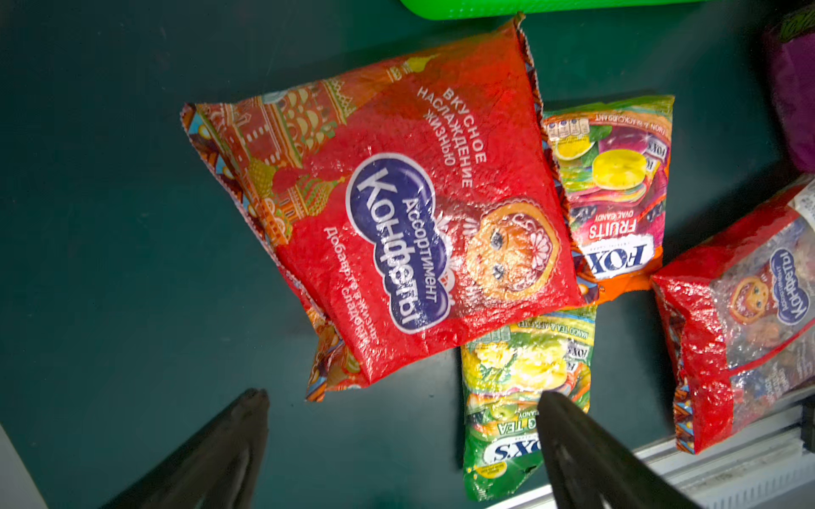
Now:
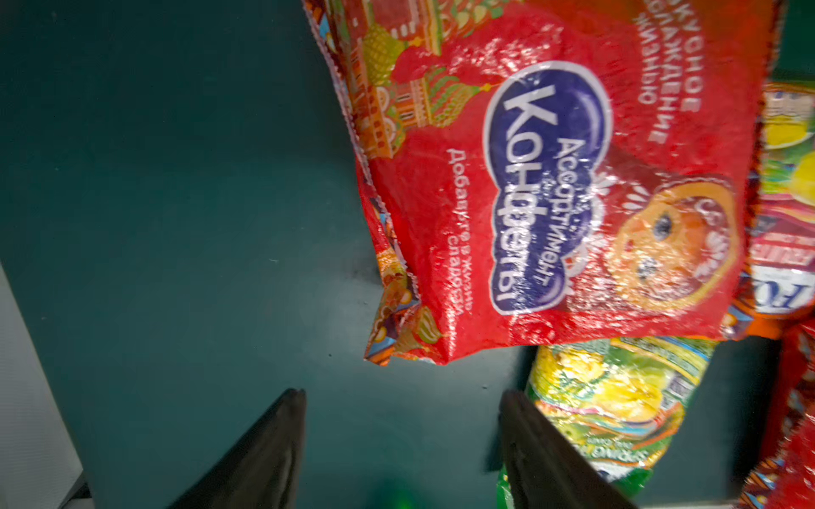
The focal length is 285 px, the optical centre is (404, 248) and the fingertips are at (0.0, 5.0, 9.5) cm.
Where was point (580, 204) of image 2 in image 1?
[434, 239]
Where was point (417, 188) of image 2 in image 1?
[311, 260]
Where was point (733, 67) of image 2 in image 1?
[503, 126]
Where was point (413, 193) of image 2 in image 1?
[309, 265]
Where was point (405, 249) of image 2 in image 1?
[320, 304]
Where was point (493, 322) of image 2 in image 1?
[403, 341]
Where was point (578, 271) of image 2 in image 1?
[452, 286]
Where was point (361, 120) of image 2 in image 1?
[261, 220]
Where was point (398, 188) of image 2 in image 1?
[298, 263]
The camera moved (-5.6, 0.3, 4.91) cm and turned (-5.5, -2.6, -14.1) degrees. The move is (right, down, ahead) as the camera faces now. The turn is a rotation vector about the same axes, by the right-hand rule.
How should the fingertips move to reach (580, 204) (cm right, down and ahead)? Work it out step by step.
In image 1: (434, 239)
Lens distortion: small
Without the rotation = (434, 239) rotated by (5.5, 2.6, 14.1) degrees = (452, 221)
Shift in x = 452 - 580 = -128 px
Pixels from centre = 452 - 404 = 48 px
Depth = (focal length × move right - pixels from centre × move ahead) / shift = (285 × (-5.6) - 48 × 4.91) / (-128) = (-1596 - 235.68) / (-128) = -1831.68 / (-128) = 14.3 cm
Right of the camera = (x - centre x) × depth / focal length = (580 - 404) × 14.3 / 285 = 8.8 cm
Down from the camera = (y - centre y) × depth / focal length = (204 - 248) × 14.3 / 285 = -2.2 cm
From the fingertips = (right, down, depth) - fingertips = (8.8, -2.2, 14.3) - (0.0, 5.0, 9.5) = (8.8, -7.2, 4.8) cm
If I closed now, would that point be between the fingertips? no
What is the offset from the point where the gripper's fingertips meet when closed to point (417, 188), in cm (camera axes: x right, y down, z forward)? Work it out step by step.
In image 1: (311, 260)
Lens distortion: small
Without the rotation = (311, 260) rotated by (5.5, 2.6, 14.1) degrees = (328, 212)
Shift in x = 328 - 417 = -89 px
Pixels from centre = 328 - 404 = -76 px
Depth = (focal length × move right - pixels from centre × move ahead) / shift = (285 × (-5.6) - (-76) × 4.91) / (-89) = (-1596 - (-373.16)) / (-89) = -1222.84 / (-89) = 13.7 cm
Right of the camera ≈ 0.7 cm
Down from the camera ≈ -2.7 cm
From the fingertips = (right, down, depth) - fingertips = (0.7, -2.7, 13.7) - (0.0, 5.0, 9.5) = (0.7, -7.7, 4.2) cm
If I closed now, would that point be between the fingertips? no
